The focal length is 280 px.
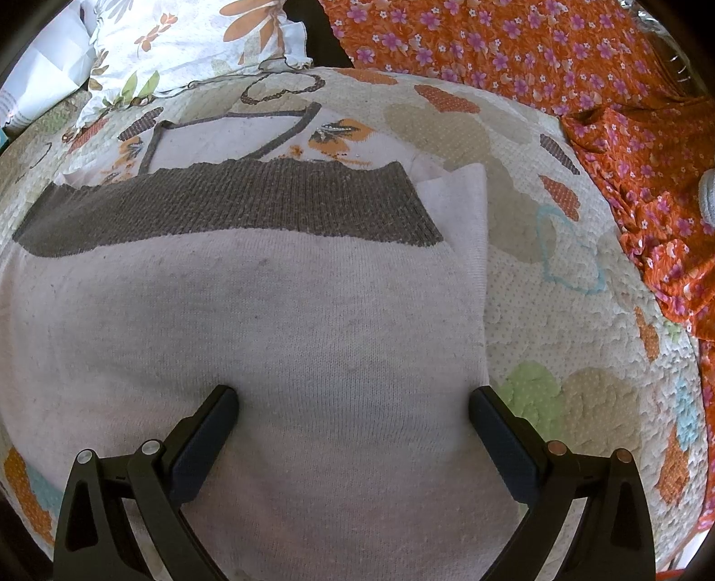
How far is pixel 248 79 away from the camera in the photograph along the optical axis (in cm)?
27.7

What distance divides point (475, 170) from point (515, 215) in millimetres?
69

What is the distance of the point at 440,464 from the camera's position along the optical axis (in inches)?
3.63

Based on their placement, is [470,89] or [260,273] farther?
[470,89]

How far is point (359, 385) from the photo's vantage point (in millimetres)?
96

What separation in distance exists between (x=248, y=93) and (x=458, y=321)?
0.336m

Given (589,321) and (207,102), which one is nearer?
(589,321)

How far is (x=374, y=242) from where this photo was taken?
127 millimetres

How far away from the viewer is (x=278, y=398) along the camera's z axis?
0.305 ft

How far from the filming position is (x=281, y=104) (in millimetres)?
237

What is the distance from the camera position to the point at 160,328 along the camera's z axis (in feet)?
0.304

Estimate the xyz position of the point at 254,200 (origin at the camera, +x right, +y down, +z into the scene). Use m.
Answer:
(-0.052, -0.046, 0.131)

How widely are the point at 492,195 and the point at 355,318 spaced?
0.175 metres

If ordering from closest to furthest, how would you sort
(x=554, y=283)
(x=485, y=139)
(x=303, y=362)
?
(x=303, y=362) → (x=554, y=283) → (x=485, y=139)

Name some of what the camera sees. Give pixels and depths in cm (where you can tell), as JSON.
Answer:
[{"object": "bedspread", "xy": [563, 321], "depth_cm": 15.4}, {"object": "orange flowered cloth", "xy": [563, 54]}, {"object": "sweater", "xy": [250, 321], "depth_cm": 10.0}, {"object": "dark grey ribbed hem band", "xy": [232, 208]}]

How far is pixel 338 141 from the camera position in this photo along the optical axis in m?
0.197

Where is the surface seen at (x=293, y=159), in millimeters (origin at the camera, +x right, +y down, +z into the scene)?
(-41, -85, 163)

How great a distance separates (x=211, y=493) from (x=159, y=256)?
4.06 inches
